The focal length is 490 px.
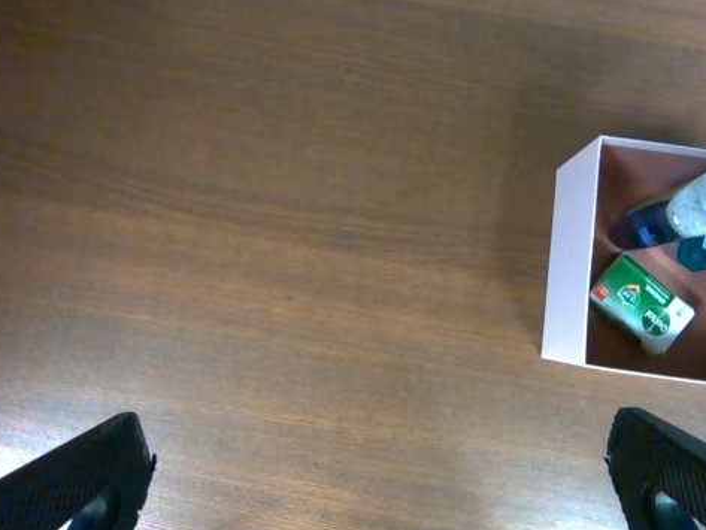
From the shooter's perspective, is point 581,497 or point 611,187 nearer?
point 581,497

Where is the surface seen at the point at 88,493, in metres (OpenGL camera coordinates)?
(-0.042, -0.036, -0.079)

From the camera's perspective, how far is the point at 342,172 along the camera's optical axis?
0.488m

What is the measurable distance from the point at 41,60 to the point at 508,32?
0.485 m

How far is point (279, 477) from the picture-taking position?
0.455m

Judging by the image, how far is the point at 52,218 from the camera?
1.619 feet

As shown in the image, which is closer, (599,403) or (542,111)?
(599,403)

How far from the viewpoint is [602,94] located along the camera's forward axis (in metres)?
0.488

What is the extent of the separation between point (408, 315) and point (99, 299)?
29.8cm

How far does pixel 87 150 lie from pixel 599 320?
535 mm

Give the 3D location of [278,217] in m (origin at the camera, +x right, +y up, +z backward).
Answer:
(-0.073, 0.047, -0.485)

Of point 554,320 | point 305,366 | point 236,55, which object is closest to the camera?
point 554,320

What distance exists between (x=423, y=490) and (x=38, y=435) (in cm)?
36.3

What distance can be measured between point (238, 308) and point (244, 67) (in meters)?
0.246

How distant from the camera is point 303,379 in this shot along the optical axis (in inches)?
18.28

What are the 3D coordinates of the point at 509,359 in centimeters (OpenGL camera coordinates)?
(15.2, -9.1, -45.9)

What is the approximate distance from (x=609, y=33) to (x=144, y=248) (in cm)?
53.0

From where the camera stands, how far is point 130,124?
0.503 meters

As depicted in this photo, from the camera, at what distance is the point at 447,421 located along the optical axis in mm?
454

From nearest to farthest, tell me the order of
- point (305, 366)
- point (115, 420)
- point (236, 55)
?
point (115, 420)
point (305, 366)
point (236, 55)

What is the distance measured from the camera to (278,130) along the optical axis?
1.626 feet

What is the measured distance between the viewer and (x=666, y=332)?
1.405ft

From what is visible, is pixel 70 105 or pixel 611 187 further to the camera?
pixel 70 105
